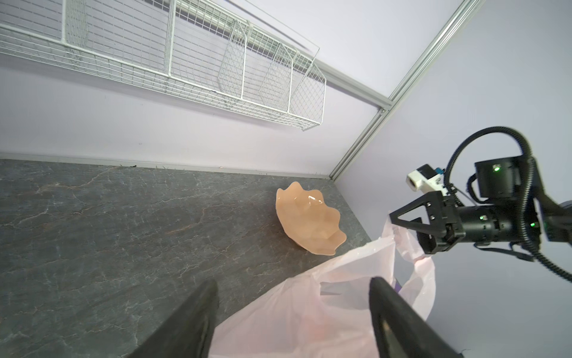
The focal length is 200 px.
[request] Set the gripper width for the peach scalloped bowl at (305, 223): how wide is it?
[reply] Best guess: 24.1 cm.
